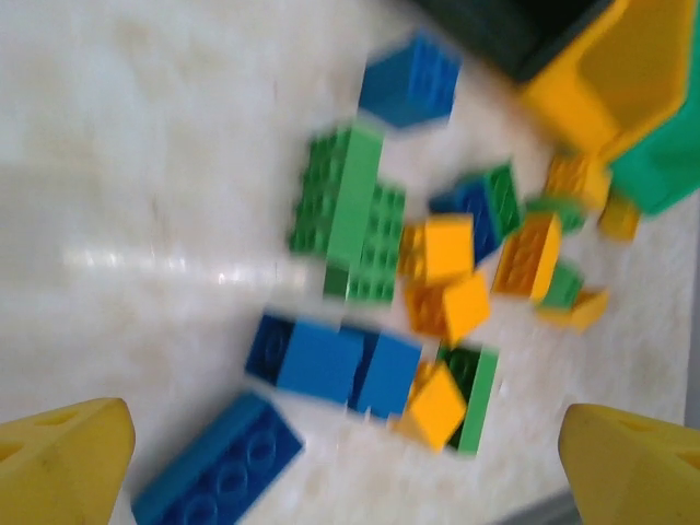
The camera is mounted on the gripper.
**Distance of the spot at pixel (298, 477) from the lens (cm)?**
Around 21.7 centimetres

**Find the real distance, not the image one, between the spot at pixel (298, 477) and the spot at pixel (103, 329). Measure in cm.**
Around 12.0 centimetres

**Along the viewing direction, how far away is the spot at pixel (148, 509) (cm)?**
Around 15.9 centimetres

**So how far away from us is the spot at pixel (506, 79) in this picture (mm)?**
Around 268 millimetres

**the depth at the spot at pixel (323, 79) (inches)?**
Around 8.6 inches

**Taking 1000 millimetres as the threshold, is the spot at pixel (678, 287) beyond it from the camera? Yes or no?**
No

